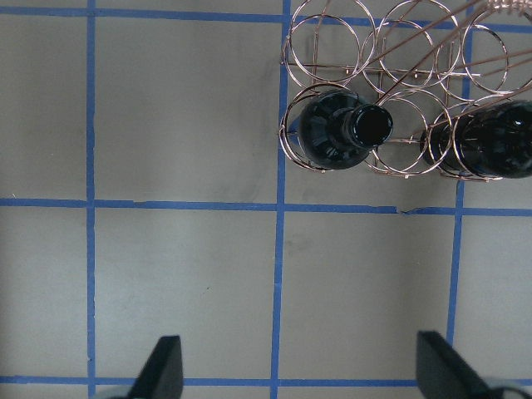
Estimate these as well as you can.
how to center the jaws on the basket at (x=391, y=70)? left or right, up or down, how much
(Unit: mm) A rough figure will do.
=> right 145 millimeters / up 193 millimeters
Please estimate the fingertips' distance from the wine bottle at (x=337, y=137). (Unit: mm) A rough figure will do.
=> 171 millimeters
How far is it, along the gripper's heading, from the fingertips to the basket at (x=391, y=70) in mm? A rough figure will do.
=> 351 millimeters
